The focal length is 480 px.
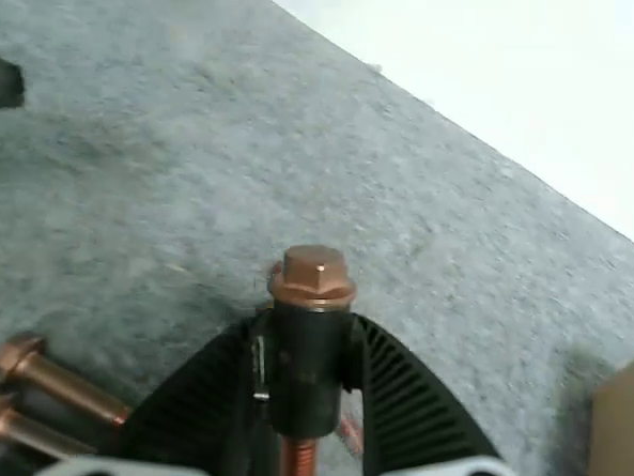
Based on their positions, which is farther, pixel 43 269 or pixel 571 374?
pixel 571 374

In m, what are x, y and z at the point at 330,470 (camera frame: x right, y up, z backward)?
(0.005, -0.088, -0.185)

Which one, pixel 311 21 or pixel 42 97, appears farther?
pixel 311 21

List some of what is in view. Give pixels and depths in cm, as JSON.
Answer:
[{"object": "bolt", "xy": [314, 277], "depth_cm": 10.3}, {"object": "sleeve", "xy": [304, 369], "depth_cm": 10.6}]

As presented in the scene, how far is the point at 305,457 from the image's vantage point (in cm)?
11.6

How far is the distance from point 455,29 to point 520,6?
0.05 m

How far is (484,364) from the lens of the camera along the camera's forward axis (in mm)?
248

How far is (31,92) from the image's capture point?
276mm

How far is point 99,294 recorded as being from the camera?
0.672 feet

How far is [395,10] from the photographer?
1.401 feet

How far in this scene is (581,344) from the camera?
0.28m

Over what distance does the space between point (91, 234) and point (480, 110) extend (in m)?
0.33

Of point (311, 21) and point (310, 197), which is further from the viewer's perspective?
point (311, 21)

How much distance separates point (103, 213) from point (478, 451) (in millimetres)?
207

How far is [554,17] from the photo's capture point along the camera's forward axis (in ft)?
1.18

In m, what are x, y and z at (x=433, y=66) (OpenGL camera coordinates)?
(0.104, 0.153, -0.427)

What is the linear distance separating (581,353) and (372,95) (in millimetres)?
260

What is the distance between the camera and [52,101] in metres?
0.28
